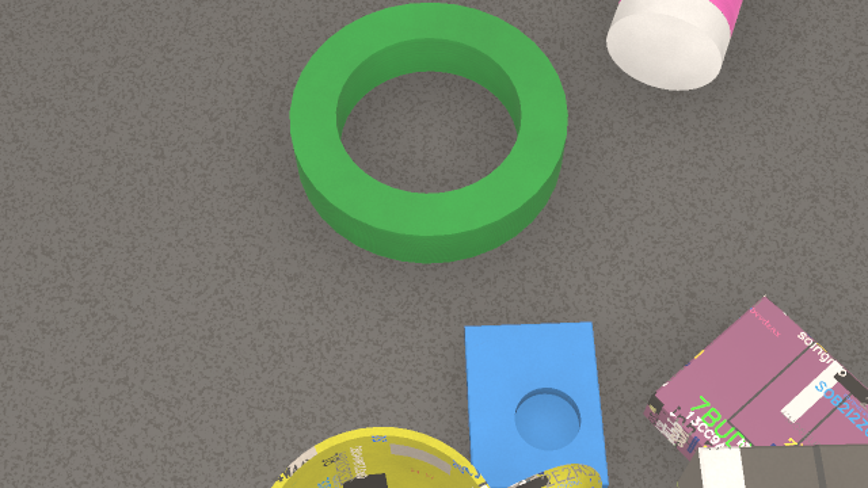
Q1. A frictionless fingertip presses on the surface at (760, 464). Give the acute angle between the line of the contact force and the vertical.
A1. 0°.

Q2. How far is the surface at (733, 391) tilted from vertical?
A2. 90°.

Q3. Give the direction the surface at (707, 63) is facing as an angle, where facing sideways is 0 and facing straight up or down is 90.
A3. 0°.

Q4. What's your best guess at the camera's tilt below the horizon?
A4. 63°.

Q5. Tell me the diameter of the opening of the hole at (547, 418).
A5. 2.5 centimetres.

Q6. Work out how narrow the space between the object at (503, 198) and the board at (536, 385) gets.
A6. 3.3 centimetres.

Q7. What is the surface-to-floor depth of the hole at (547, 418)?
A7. 0.7 centimetres.

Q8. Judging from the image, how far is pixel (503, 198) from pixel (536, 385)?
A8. 7.5 centimetres.

